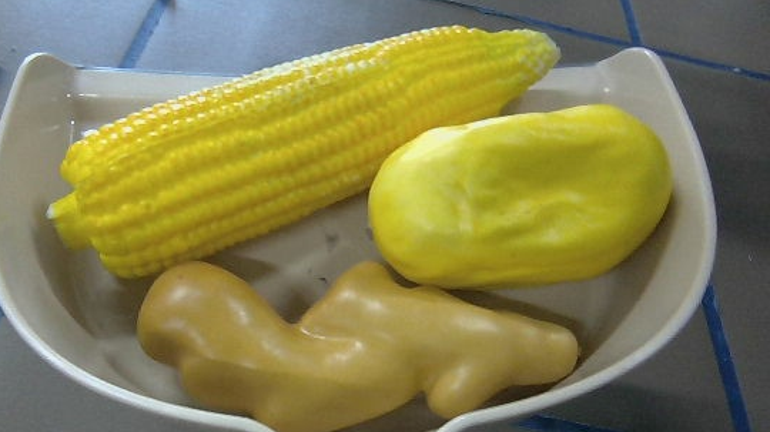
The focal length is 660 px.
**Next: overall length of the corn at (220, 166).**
Roughly 18.0 centimetres at its longest.

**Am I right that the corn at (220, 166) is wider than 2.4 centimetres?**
yes

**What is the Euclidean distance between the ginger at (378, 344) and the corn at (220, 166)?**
Just about 7.3 centimetres.

